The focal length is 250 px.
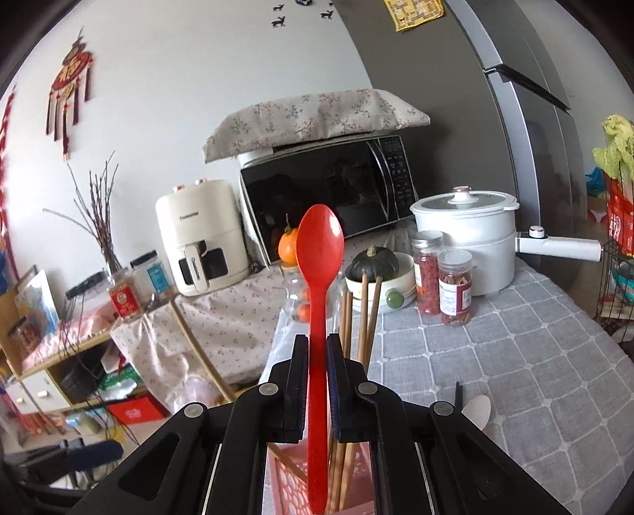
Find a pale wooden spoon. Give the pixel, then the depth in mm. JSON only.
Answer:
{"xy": [478, 411], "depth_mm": 186}

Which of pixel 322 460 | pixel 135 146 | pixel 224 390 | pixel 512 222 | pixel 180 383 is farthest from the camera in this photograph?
pixel 135 146

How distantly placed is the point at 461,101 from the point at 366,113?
29.7 centimetres

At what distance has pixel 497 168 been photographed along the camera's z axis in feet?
1.626

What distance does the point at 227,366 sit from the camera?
22.87 inches

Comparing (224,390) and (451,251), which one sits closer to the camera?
(224,390)

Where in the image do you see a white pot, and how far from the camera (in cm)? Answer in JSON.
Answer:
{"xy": [472, 234], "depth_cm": 35.3}

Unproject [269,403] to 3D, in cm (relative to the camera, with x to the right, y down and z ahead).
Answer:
(-1.6, 4.7, 6.9)

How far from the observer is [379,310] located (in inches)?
17.46

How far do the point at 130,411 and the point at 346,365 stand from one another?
1054 mm

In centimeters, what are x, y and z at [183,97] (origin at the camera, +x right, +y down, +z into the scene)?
(-50.4, -62.5, 68.4)

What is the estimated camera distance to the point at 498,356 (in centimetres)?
25.5

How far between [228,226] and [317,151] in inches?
11.63

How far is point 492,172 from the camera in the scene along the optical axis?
1.698ft

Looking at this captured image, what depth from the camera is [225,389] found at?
0.435 feet

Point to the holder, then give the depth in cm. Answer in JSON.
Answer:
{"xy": [289, 488], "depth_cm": 12.0}

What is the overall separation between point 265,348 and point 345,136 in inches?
23.71

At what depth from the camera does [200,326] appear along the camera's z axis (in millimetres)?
579

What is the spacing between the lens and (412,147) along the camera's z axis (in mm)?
796

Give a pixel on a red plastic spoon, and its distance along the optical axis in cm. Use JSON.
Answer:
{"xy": [319, 254], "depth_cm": 14.0}

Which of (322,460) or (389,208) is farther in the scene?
(389,208)
